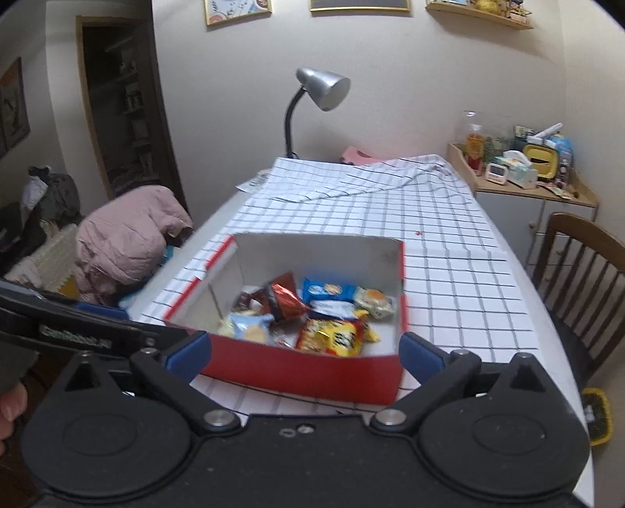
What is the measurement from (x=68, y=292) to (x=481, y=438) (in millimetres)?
2062

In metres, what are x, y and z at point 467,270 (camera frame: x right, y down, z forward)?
(0.310, 0.008, 0.502)

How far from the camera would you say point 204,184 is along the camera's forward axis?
1.33m

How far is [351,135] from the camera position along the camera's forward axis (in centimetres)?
108.8

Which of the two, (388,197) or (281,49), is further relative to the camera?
(281,49)

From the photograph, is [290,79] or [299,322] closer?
[299,322]

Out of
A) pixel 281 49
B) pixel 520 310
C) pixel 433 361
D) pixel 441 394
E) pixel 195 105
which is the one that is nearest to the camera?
pixel 441 394

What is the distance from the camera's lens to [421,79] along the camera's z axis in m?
0.89

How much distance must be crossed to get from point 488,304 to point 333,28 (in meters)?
1.08

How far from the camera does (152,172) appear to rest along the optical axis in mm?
2851

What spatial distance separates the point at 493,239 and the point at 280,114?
0.93 m

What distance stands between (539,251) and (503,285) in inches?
20.64

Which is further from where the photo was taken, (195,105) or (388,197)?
(195,105)

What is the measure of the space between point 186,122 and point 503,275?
53.12 inches

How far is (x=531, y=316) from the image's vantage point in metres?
0.38

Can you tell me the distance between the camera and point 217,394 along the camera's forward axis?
0.34 m

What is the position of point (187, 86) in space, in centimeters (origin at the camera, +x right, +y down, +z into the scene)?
(-53.8, -80.8, 105.4)

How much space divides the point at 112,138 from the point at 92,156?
128.7 centimetres

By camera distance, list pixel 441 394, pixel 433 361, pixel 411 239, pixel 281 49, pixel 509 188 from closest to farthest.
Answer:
1. pixel 441 394
2. pixel 433 361
3. pixel 411 239
4. pixel 509 188
5. pixel 281 49

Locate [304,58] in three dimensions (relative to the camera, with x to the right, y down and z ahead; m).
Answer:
(-0.009, -0.813, 0.931)

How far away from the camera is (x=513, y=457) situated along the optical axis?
36 mm

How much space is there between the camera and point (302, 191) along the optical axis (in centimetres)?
86.2

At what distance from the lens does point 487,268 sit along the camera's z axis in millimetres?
497
